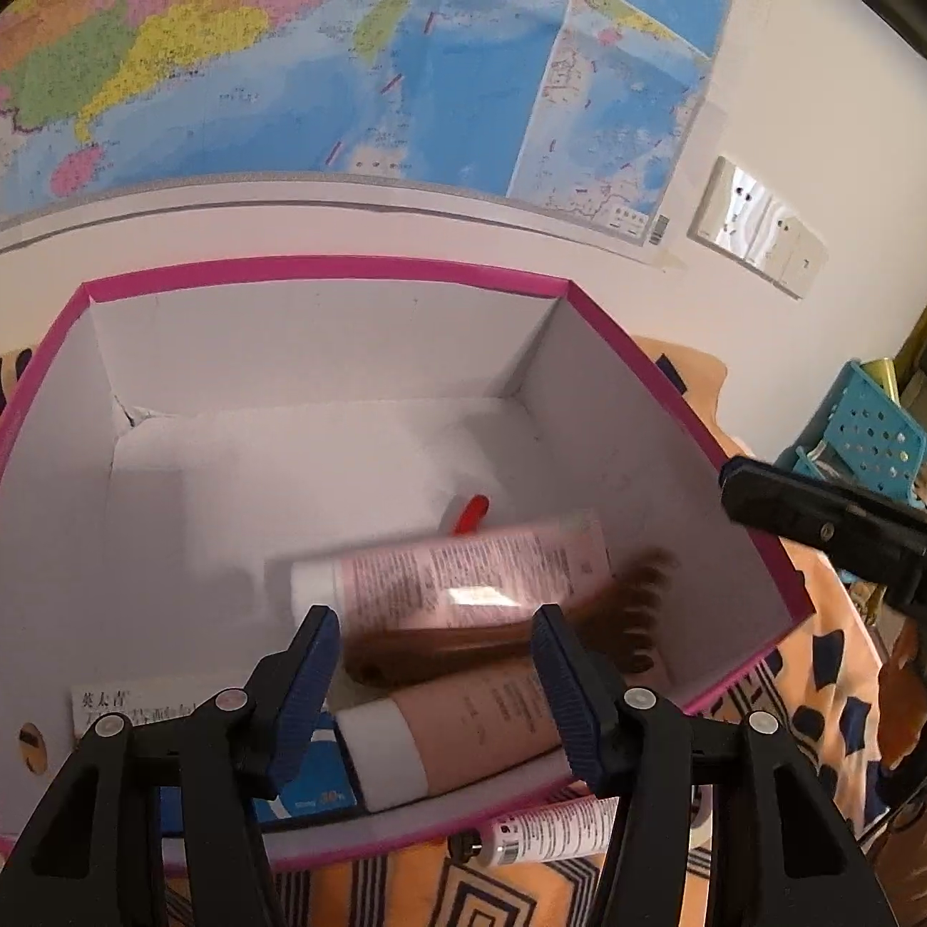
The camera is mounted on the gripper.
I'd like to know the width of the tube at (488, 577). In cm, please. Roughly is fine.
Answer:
4 cm
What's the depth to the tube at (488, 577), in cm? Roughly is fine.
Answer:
18 cm
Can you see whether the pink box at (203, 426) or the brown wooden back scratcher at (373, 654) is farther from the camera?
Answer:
the pink box
